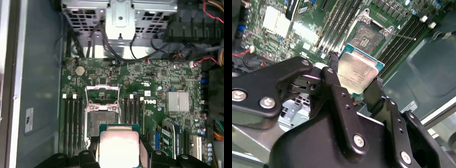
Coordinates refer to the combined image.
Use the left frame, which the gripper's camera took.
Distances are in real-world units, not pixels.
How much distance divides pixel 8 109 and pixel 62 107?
0.488ft

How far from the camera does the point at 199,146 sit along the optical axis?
0.917 ft

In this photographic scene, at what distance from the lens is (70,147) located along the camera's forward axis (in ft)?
0.937

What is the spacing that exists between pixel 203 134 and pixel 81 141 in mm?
258

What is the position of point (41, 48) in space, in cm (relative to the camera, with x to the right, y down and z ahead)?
(-10.6, -5.6, 21.0)

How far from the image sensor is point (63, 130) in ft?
0.946

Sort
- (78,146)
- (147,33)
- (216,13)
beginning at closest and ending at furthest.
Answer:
(216,13) → (78,146) → (147,33)

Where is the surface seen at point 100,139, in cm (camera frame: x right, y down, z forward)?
(-1.1, 5.7, 14.7)

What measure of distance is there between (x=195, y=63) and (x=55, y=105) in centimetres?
31.0

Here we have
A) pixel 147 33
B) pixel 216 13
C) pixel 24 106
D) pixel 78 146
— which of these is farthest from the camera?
pixel 147 33

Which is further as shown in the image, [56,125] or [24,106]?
[56,125]

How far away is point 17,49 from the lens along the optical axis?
0.490 feet

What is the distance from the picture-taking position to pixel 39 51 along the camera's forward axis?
20.5 centimetres

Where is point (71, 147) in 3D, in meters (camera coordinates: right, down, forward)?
(-0.081, 0.129, 0.286)

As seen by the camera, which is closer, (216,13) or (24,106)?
(24,106)

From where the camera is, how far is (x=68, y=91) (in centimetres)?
29.6

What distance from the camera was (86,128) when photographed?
0.289 metres

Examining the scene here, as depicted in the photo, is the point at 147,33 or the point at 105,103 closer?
the point at 105,103

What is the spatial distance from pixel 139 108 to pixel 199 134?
139 mm

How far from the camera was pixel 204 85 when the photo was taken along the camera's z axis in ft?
0.967

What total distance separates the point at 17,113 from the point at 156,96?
250 millimetres

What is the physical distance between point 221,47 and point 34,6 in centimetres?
29.8

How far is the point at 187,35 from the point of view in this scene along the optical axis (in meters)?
0.232
